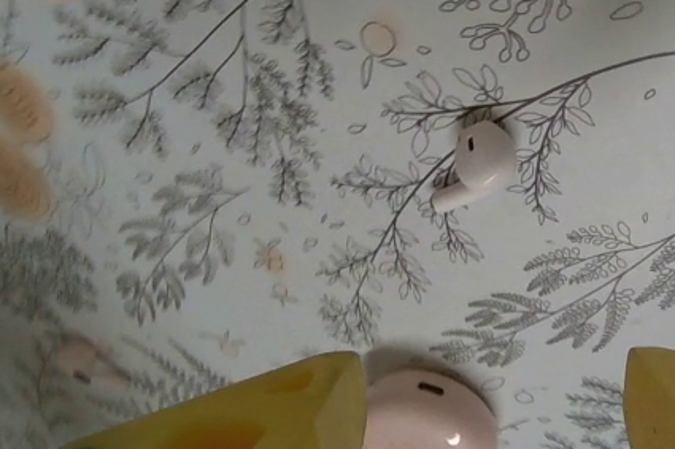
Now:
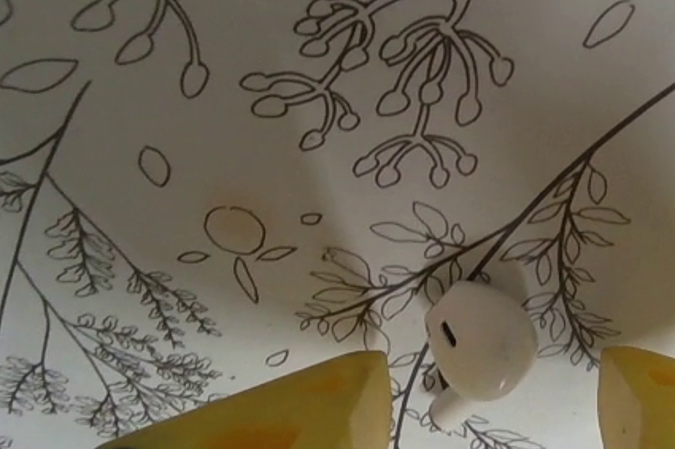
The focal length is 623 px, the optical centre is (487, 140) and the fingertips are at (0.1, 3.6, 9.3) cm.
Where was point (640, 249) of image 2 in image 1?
[592, 145]
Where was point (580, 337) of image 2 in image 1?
[537, 186]
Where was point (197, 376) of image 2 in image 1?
[302, 121]
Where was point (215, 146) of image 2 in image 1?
out of view
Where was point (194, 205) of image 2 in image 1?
[363, 15]
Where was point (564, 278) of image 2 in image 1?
[544, 145]
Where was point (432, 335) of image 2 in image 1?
[460, 143]
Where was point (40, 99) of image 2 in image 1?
out of view
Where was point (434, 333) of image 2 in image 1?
[461, 142]
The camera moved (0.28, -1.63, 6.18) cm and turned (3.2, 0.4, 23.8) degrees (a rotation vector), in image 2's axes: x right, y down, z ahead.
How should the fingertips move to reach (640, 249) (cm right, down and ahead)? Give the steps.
Same point in image 1: (592, 145)
Lens distortion: small
Corrected for the turn = (592, 145) rotated by (-3.2, -0.4, -23.8) degrees = (588, 137)
Shift in y = 137 - 249 = -112 px
Pixels from centre = 137 - 140 = -3 px
Depth = (focal length * move down - pixels from centre * move ahead) / shift = (623 * (-1.63) - (-3) * 6.18) / (-112) = (-1015.49 - (-18.54)) / (-112) = -996.95 / (-112) = 8.9 cm
Right of the camera = (x - centre x) * depth / focal length = (640 - 487) * 8.9 / 623 = 2.2 cm
Down from the camera = (y - centre y) * depth / focal length = (249 - 140) * 8.9 / 623 = 1.6 cm
From the fingertips = (right, down, depth) - fingertips = (2.2, 1.6, 8.9) - (0.1, 3.6, 9.3) = (2.1, -2.0, -0.4) cm
Between the fingers? no
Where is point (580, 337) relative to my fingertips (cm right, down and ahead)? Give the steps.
Same point in image 1: (537, 186)
Lens distortion: small
Corrected for the turn = (537, 186) rotated by (-3.2, -0.4, -23.8) degrees = (554, 197)
Shift in y = 197 - 337 = -140 px
Pixels from centre = 197 - 140 = 57 px
Depth = (focal length * move down - pixels from centre * move ahead) / shift = (623 * (-1.63) - 57 * 6.18) / (-140) = (-1015.49 - 352.26) / (-140) = -1367.75 / (-140) = 9.8 cm
Right of the camera = (x - centre x) * depth / focal length = (580 - 487) * 9.8 / 623 = 1.5 cm
Down from the camera = (y - centre y) * depth / focal length = (337 - 140) * 9.8 / 623 = 3.1 cm
From the fingertips = (right, down, depth) - fingertips = (1.5, 3.1, 9.8) - (0.1, 3.6, 9.3) = (1.4, -0.5, 0.5) cm
Between the fingers? maybe
